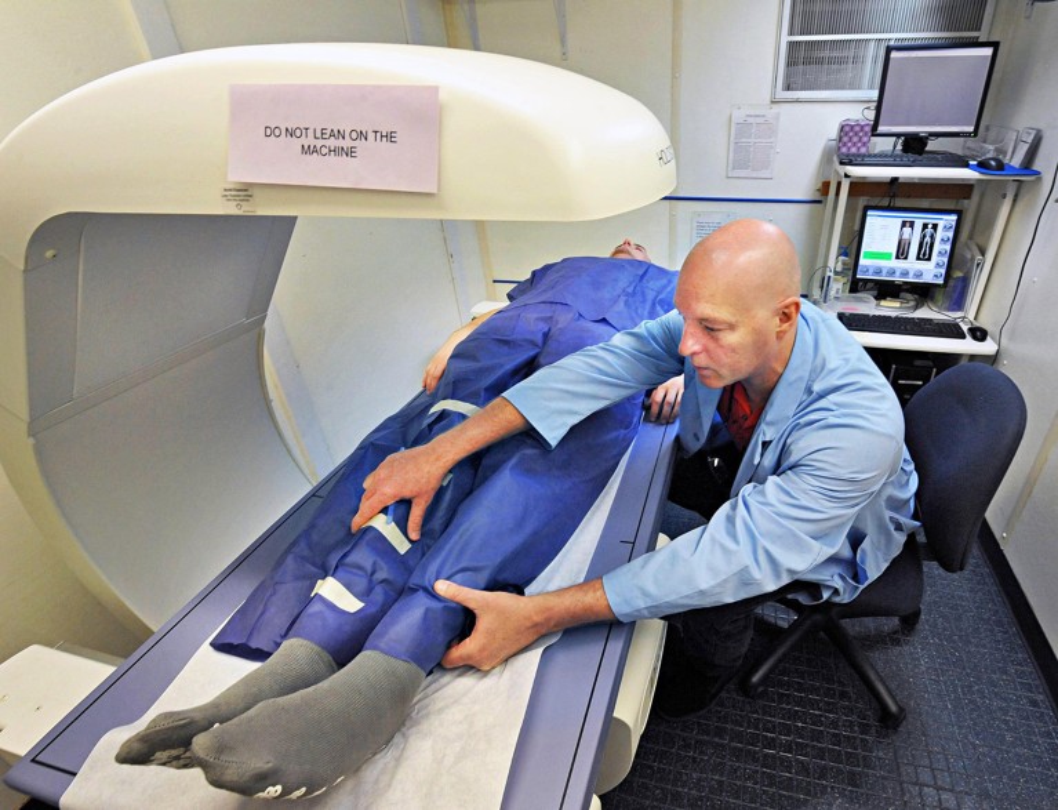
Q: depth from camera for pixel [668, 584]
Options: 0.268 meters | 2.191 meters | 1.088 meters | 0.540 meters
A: 1.088 meters
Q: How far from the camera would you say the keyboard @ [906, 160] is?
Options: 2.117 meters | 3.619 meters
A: 2.117 meters
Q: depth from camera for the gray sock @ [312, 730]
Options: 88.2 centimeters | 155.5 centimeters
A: 88.2 centimeters
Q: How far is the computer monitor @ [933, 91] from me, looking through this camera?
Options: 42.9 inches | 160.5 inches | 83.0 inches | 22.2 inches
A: 83.0 inches
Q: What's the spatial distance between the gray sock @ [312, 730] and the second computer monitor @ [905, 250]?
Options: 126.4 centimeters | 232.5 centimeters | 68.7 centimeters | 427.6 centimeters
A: 232.5 centimeters
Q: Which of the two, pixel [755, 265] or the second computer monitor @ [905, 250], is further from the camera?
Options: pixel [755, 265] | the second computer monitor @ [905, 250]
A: the second computer monitor @ [905, 250]
